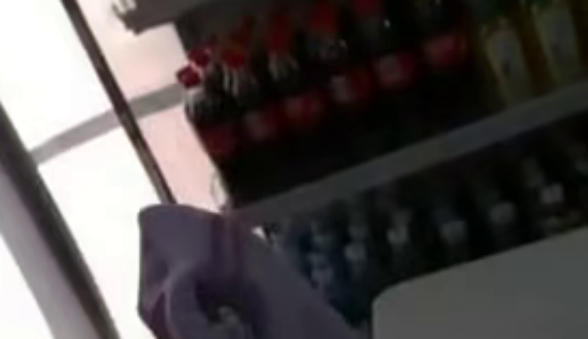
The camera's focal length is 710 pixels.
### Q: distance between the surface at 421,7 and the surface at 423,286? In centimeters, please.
Estimated: 56.6 cm.

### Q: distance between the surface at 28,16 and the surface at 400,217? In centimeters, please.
Estimated: 109.1 cm.

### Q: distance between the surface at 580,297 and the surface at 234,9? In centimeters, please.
Estimated: 103.4 cm.

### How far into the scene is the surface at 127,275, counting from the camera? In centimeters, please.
That's 198.8 cm.

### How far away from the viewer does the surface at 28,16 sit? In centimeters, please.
Depth: 173.3 cm.

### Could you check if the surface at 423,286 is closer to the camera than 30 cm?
no

